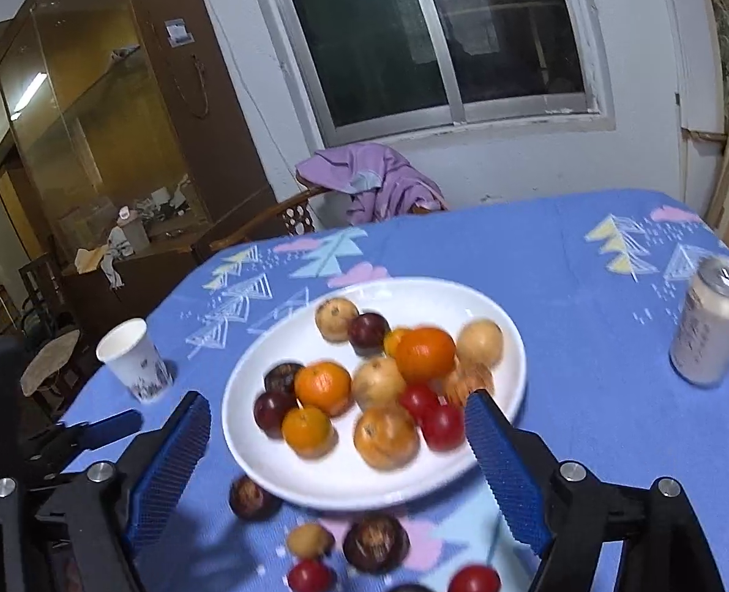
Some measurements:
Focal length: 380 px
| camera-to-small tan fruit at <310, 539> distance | 19.8 centimeters. |
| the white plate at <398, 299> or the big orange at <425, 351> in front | The big orange. |
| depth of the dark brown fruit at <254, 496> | 23.5 centimeters. |
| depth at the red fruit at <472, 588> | 14.8 centimeters. |
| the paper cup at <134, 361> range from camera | 35.2 centimeters. |
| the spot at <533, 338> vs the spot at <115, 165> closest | The spot at <533, 338>. |
